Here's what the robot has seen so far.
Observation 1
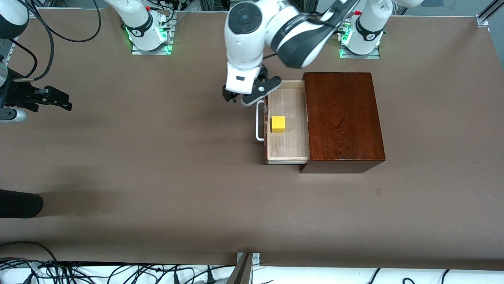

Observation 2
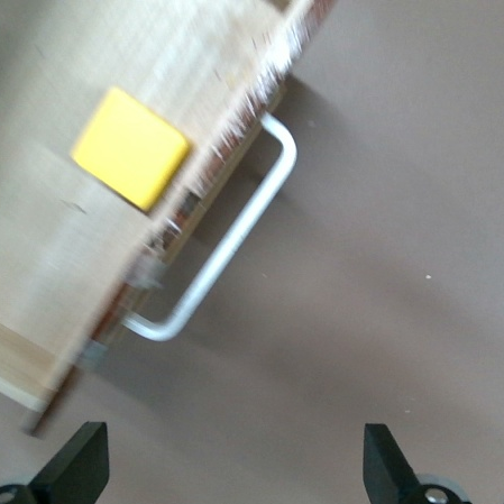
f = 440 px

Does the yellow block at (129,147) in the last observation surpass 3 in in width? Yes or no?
no
